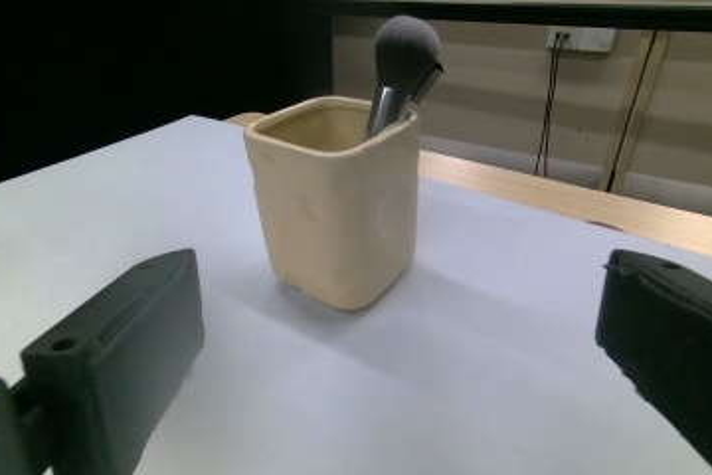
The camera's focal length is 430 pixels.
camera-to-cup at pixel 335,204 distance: 222 mm
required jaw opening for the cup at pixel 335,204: 96 mm
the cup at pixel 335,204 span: 135 mm
